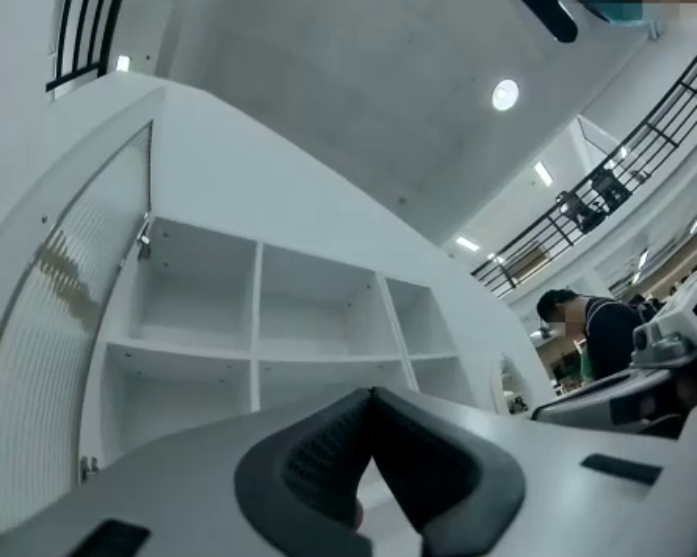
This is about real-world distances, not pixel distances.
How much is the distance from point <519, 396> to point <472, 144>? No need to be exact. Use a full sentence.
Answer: Going straight from point <519, 396> to point <472, 144> covers 497 centimetres.
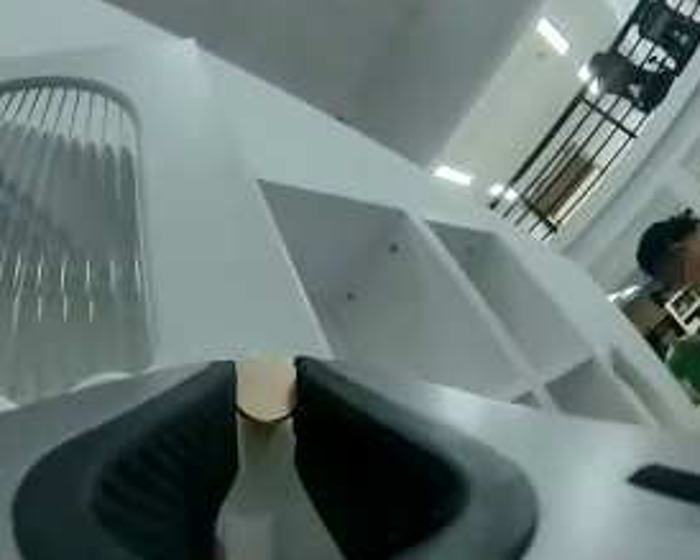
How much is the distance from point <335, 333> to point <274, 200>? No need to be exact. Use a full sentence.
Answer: Going straight from point <335, 333> to point <274, 200> covers 33 centimetres.
